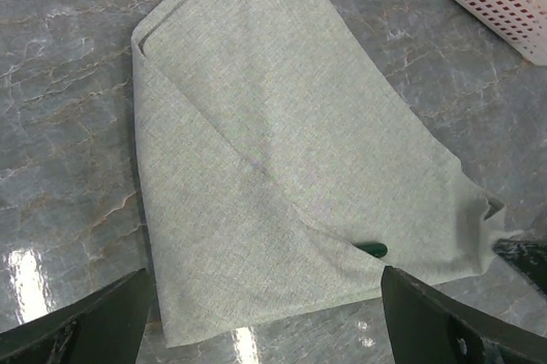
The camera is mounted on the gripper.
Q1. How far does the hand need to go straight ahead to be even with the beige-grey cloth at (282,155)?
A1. 0.20 m

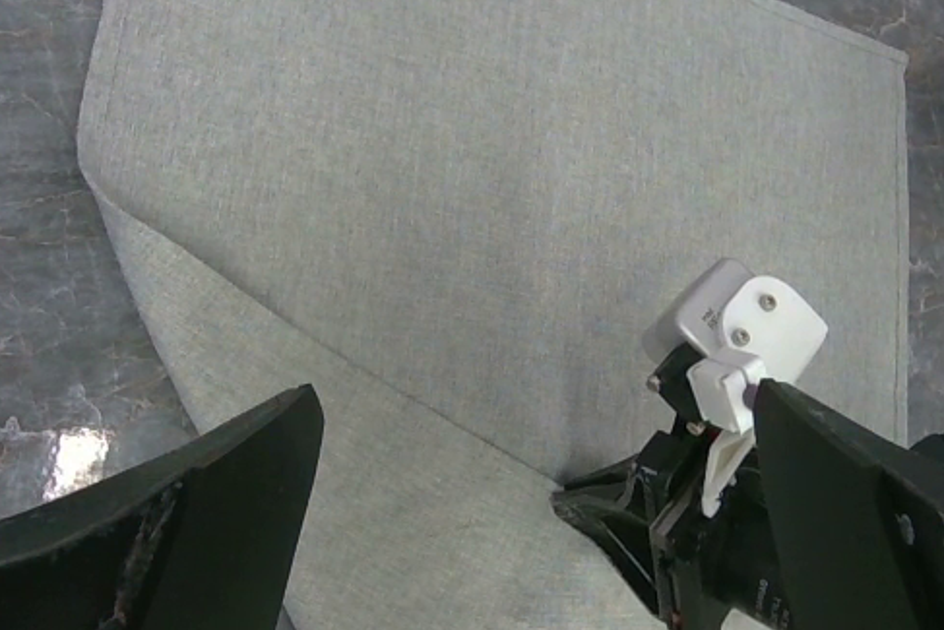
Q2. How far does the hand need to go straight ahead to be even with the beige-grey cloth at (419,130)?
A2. 0.23 m

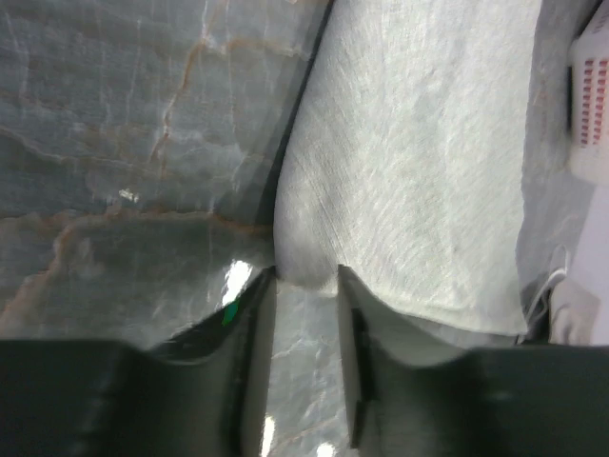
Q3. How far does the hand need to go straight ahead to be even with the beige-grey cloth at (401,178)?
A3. 0.07 m

